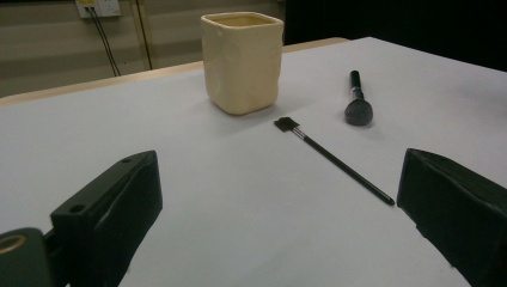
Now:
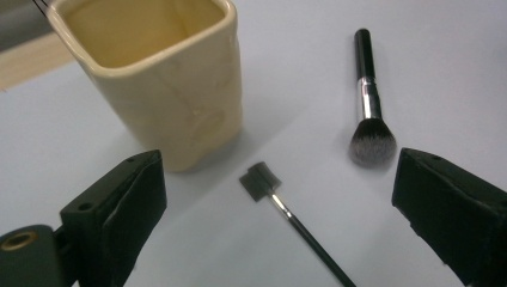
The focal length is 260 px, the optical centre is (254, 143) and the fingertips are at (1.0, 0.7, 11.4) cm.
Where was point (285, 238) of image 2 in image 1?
[301, 148]
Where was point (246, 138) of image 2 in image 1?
[278, 109]
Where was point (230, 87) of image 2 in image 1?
[274, 60]
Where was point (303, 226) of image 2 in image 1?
[313, 141]
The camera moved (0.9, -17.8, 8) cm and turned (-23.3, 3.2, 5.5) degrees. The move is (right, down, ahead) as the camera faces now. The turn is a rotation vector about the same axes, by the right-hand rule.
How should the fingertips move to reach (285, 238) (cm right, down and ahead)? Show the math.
Same point in image 1: (301, 148)
Lens distortion: small
Without the rotation = (301, 148) rotated by (23.3, -3.2, -5.5) degrees = (284, 33)
Disparity in y = 33 - 238 = -205 px
Pixels from centre = 33 - 143 = -110 px
Depth = (focal length · move down - pixels from centre · move ahead) / disparity = (260 · (-17.8) - (-110) · 8) / (-205) = (-4628 - (-880)) / (-205) = -3748 / (-205) = 18.3 cm
Right of the camera = (x - centre x) · depth / focal length = (285 - 254) · 18.3 / 260 = 2.2 cm
Down from the camera = (y - centre y) · depth / focal length = (238 - 143) · 18.3 / 260 = 6.7 cm
From the fingertips = (right, down, depth) - fingertips = (2.2, 6.7, 18.3) - (1.0, 0.7, 11.4) = (1.2, 6.0, 6.9) cm
Would closing now pinch that exact spot? no
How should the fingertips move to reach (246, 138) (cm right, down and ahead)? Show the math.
Same point in image 1: (278, 109)
Lens distortion: small
Without the rotation = (278, 109) rotated by (23.3, -3.2, -5.5) degrees = (256, -13)
Disparity in y = -13 - 138 = -151 px
Pixels from centre = -13 - 143 = -156 px
Depth = (focal length · move down - pixels from centre · move ahead) / disparity = (260 · (-17.8) - (-156) · 8) / (-151) = (-4628 - (-1248)) / (-151) = -3380 / (-151) = 22.4 cm
Right of the camera = (x - centre x) · depth / focal length = (246 - 254) · 22.4 / 260 = -0.7 cm
Down from the camera = (y - centre y) · depth / focal length = (138 - 143) · 22.4 / 260 = -0.4 cm
From the fingertips = (right, down, depth) - fingertips = (-0.7, -0.4, 22.4) - (1.0, 0.7, 11.4) = (-1.7, -1.1, 11.0) cm
Would closing now pinch that exact spot? no
